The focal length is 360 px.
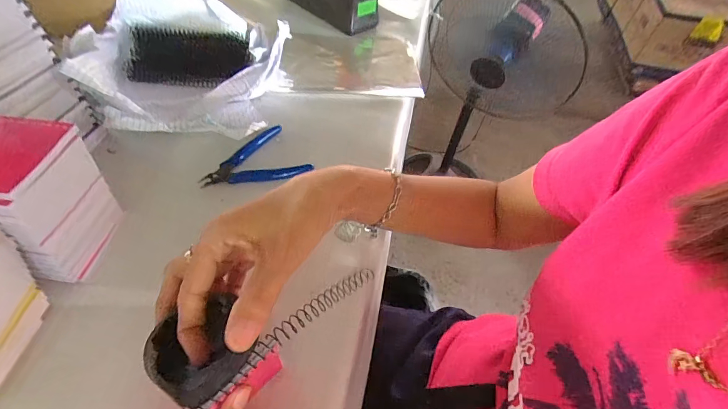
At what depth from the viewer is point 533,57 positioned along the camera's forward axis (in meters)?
0.933

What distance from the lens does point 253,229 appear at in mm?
228

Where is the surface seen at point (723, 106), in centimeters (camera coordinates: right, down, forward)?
(17.9, -4.9, 18.0)

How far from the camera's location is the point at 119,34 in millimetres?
501

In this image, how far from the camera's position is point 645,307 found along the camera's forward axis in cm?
19.5

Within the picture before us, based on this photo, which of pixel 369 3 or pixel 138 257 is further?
pixel 369 3

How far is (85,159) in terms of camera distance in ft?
1.012

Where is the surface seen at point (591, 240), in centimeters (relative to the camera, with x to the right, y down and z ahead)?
(14.8, 2.3, 23.6)

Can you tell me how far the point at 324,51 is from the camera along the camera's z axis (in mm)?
612

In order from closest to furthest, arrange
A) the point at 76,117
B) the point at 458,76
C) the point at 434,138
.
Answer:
the point at 76,117 → the point at 458,76 → the point at 434,138

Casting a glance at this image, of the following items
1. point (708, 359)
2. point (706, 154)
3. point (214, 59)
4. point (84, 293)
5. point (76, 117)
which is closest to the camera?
point (708, 359)

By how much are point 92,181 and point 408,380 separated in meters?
0.372

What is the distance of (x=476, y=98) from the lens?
102.3 cm

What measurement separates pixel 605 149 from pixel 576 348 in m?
0.132

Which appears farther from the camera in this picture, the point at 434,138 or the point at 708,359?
the point at 434,138

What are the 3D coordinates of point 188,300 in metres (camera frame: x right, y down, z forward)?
(-0.105, 0.057, 0.216)

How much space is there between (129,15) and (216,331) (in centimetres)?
50.6

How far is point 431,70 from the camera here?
1151 millimetres

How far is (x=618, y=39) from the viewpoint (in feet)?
6.025

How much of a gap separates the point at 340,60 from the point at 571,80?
850mm

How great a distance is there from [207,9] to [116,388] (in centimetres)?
50.4

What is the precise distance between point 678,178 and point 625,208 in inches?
1.20

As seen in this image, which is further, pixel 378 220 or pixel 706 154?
pixel 378 220
